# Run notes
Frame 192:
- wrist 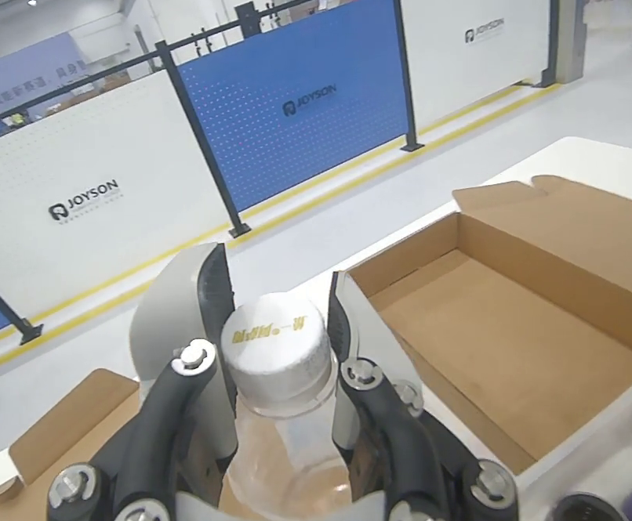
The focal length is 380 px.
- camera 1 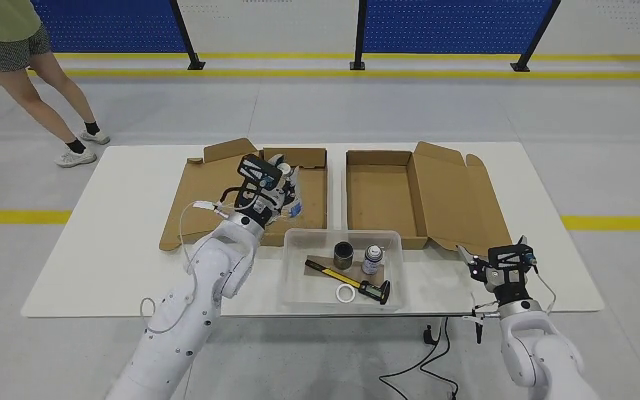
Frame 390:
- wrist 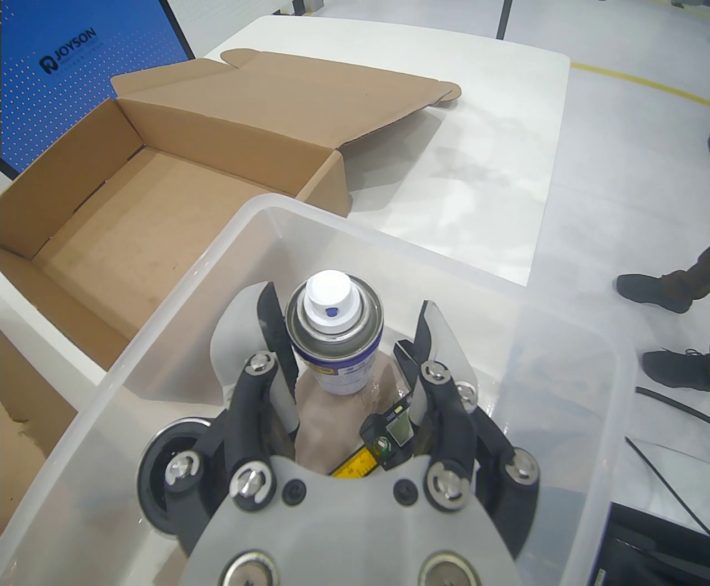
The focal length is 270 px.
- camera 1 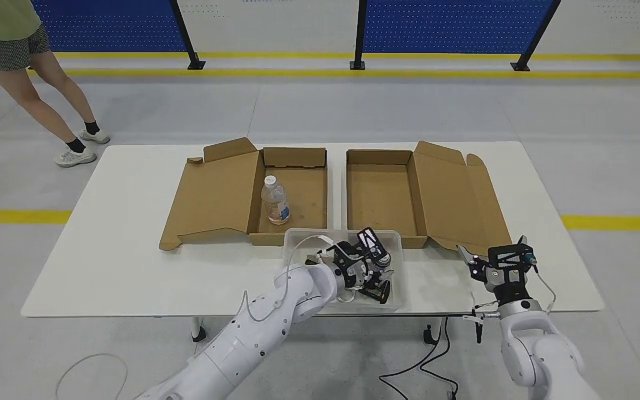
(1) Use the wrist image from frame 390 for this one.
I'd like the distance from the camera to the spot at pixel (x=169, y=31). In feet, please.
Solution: Around 5.6 feet.
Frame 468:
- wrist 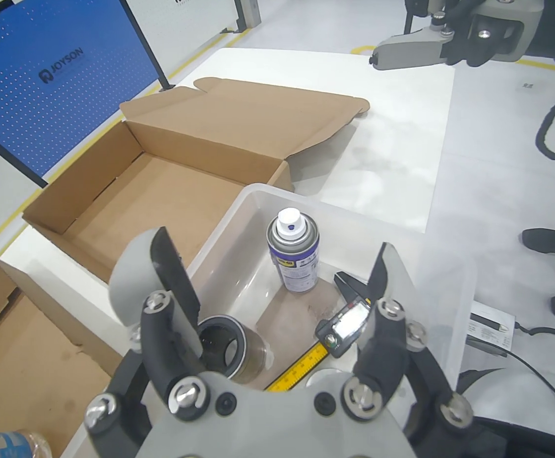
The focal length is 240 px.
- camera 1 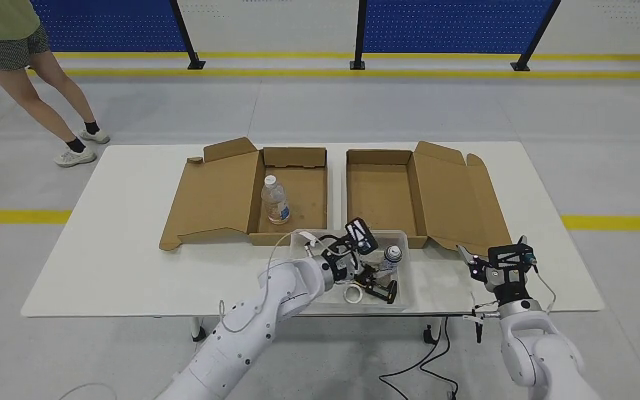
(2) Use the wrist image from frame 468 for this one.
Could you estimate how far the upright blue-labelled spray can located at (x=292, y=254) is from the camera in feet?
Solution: Depth: 0.6 feet.
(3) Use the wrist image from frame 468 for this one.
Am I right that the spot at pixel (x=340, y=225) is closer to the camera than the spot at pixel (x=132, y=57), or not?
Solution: Yes
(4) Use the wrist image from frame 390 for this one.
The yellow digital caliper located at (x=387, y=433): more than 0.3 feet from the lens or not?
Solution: Yes
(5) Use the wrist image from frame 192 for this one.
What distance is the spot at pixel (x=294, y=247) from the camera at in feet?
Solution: Depth: 7.3 feet.
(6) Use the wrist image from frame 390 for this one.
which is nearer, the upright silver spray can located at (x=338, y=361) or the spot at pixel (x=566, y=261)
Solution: The upright silver spray can located at (x=338, y=361) is nearer.
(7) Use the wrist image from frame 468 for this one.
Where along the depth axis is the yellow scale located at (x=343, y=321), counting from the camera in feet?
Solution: Roughly 0.7 feet.
